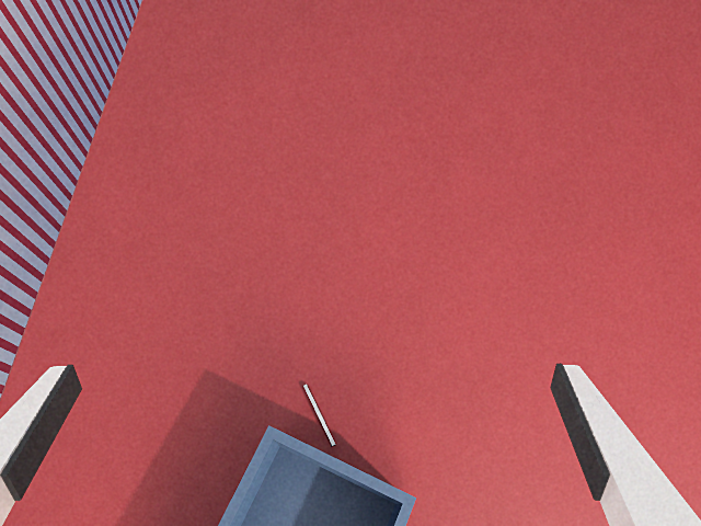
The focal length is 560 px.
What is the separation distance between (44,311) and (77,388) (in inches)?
10.23

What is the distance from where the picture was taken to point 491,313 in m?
0.360

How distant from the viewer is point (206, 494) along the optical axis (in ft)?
1.029

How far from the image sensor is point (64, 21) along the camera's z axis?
0.918 meters

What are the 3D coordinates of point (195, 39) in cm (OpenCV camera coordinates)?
(-12.2, -17.6, 44.6)

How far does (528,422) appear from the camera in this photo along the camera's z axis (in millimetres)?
333

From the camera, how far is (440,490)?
0.317m

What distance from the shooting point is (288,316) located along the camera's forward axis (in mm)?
356

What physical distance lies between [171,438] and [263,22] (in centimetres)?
32.4

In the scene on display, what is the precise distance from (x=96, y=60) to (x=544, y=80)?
2.914ft

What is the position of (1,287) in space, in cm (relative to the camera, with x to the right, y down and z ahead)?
(-51.4, 3.7, 83.4)

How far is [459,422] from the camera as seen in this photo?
332mm

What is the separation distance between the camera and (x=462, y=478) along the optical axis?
0.320 metres

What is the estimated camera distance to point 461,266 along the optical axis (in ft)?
1.223

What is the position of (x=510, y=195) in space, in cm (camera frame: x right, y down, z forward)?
(11.3, -4.7, 39.5)
